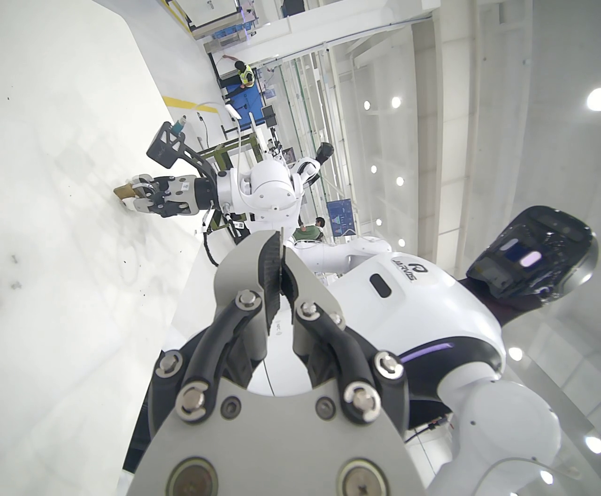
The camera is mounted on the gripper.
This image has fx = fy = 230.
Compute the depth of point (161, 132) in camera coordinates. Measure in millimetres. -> I'd say 292 millimetres.
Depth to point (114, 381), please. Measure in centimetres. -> I'd estimate 27.0 centimetres.
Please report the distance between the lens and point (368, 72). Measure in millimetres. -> Approximately 4541 millimetres.
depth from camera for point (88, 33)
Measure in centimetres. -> The depth is 37.8 centimetres.
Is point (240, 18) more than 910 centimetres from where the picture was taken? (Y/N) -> N
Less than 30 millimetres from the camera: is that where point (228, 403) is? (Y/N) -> N
